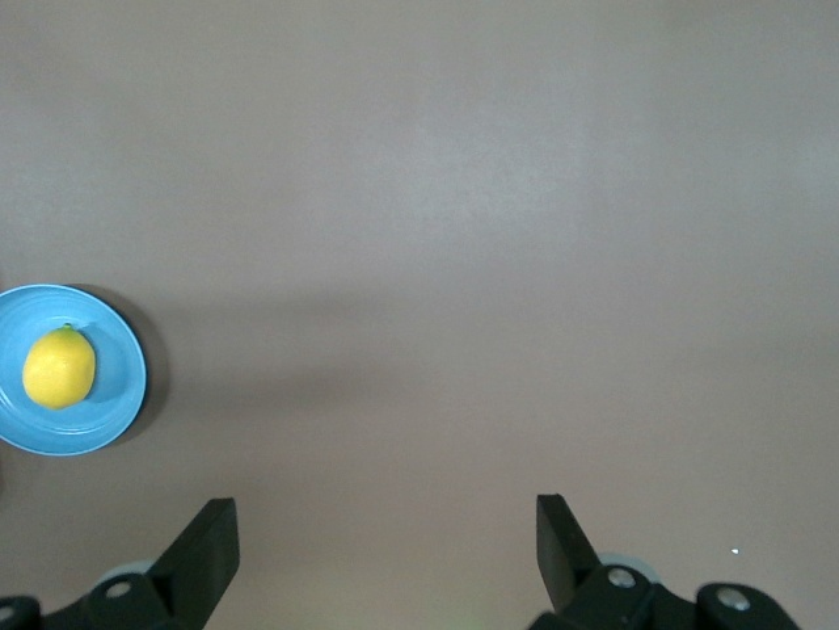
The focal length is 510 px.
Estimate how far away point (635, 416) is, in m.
0.641
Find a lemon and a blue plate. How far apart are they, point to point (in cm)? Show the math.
Lemon: pixel (58, 370), depth ≈ 53.1 cm
Blue plate: pixel (118, 395), depth ≈ 59.4 cm
Offset across the image ≈ 4.5 cm
Depth offset = 59.4 − 53.1 = 6.3 cm
Distance = √(offset across the image² + depth offset²) = √(4.5² + 6.3²) = 7.7 cm
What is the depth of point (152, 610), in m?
0.095
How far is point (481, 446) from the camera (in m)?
0.636
